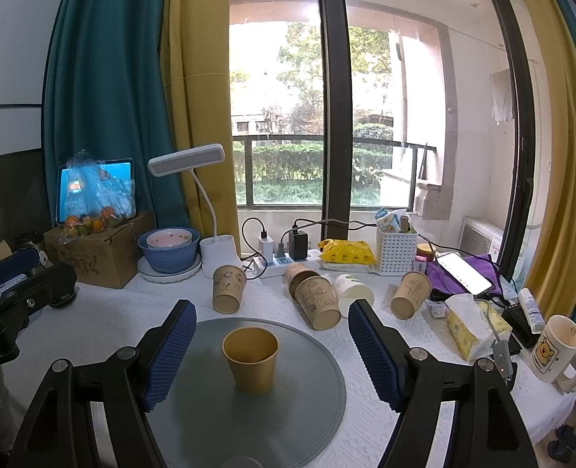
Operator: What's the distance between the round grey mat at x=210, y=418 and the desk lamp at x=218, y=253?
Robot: About 42.9 cm
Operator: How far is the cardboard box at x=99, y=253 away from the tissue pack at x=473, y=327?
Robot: About 75.3 cm
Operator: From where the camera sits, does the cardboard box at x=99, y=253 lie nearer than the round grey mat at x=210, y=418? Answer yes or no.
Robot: No
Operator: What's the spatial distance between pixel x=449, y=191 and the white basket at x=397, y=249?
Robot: About 190.9 cm
